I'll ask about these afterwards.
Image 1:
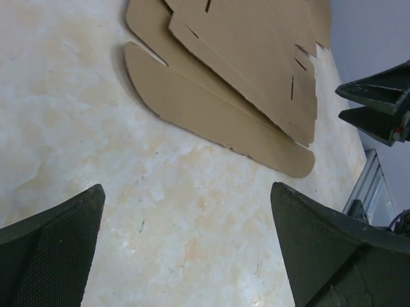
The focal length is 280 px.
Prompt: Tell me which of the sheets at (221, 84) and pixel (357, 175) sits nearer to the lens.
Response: The sheets at (221, 84).

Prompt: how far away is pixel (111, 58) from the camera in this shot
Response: 24 cm.

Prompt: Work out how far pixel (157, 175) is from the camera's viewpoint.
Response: 25 cm.

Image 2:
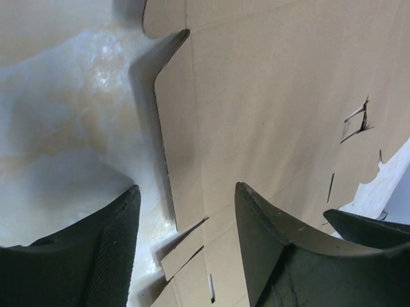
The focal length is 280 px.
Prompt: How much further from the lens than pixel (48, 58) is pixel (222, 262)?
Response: 16 cm.

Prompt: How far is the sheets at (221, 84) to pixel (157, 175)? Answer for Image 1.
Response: 15 cm.

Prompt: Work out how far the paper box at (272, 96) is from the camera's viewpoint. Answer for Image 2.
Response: 20 cm.

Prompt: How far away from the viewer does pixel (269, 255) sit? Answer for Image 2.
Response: 9 cm.

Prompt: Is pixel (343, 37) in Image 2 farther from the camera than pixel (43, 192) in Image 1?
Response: Yep.

